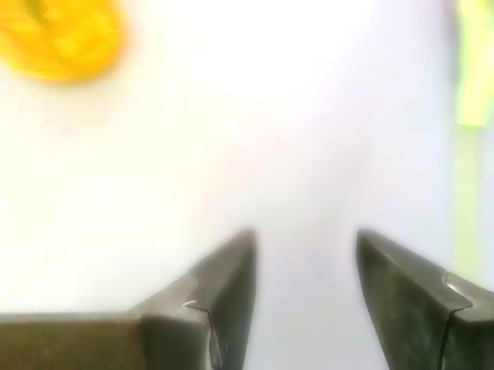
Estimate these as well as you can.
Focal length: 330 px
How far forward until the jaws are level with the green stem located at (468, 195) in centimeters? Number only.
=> 10.3
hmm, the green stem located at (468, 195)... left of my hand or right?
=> right
